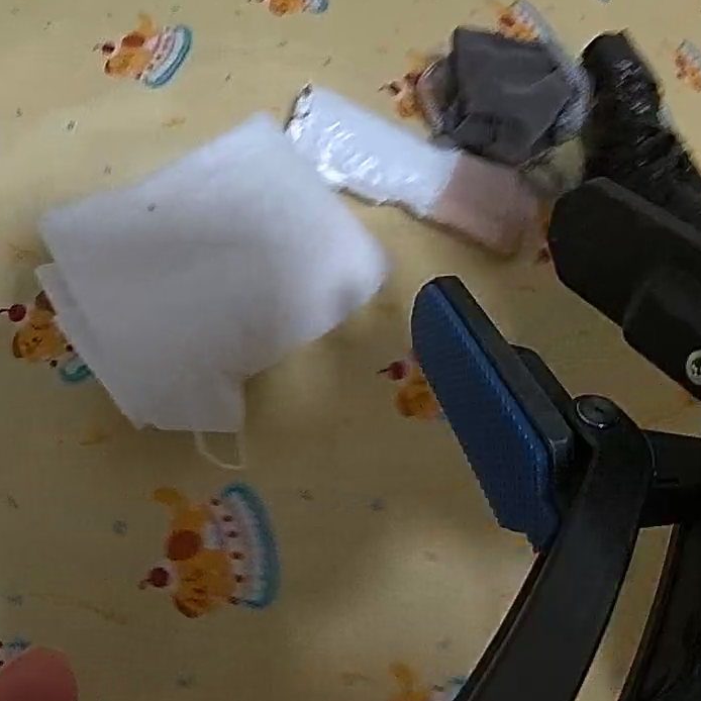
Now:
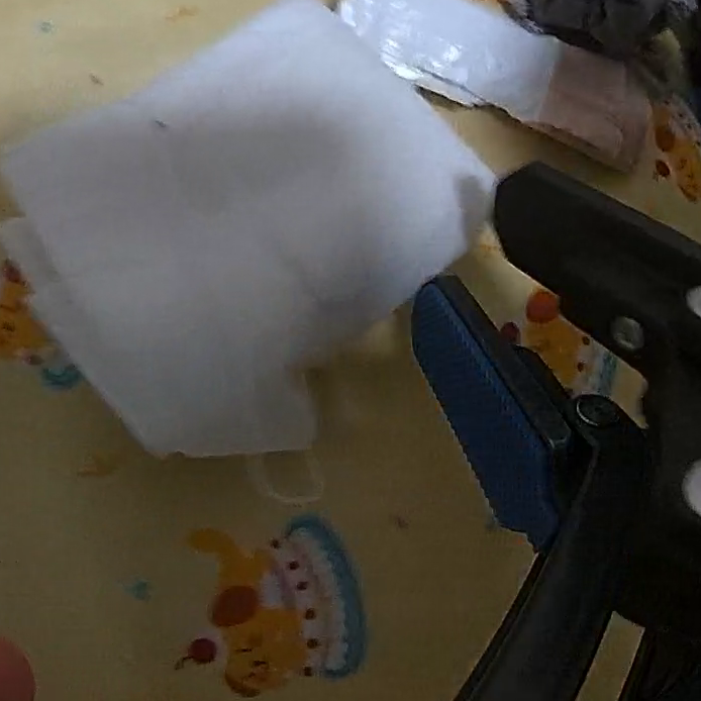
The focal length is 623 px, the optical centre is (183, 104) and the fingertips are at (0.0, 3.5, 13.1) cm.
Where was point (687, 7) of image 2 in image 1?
[571, 129]
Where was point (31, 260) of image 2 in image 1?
[58, 293]
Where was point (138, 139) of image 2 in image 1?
[137, 215]
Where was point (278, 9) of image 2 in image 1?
[242, 128]
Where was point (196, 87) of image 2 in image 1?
[179, 181]
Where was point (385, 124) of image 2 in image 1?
[305, 216]
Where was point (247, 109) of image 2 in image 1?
[211, 199]
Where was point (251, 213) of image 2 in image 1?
[209, 271]
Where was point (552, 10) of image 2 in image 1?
[459, 130]
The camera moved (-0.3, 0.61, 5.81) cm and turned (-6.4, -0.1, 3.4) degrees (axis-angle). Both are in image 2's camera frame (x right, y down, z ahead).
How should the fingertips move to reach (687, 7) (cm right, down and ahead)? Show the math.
Same point in image 1: (571, 129)
Lens distortion: too large to triangulate
Depth by eye ≈ 13.2 cm
Right of the camera ≈ 14.3 cm
Down from the camera ≈ -2.8 cm
Offset = (right, down, depth) − fingertips = (14.3, -2.8, 13.2) − (0.0, 3.5, 13.1) = (14.3, -6.3, 0.1) cm
Between the fingers? no
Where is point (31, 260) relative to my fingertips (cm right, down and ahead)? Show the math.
Same point in image 1: (58, 293)
Lens distortion: small
Without the rotation = (58, 293) rotated by (6.4, 0.1, -3.4) degrees = (72, 226)
Disparity in x = 72 − 31 = 41 px
Pixels from centre = 72 − 183 = -111 px
Depth = (focal length × move right − pixels from centre × move ahead) / disparity = (623 × (-0.3) − (-111) × 5.81) / 41 = (-186.9 − (-644.91)) / 41 = 458.01 / 41 = 11.2 cm
Right of the camera ≈ -2.9 cm
Down from the camera ≈ 2.9 cm
Offset = (right, down, depth) − fingertips = (-2.9, 2.9, 11.2) − (0.0, 3.5, 13.1) = (-2.9, -0.6, -1.9) cm
Between the fingers? maybe
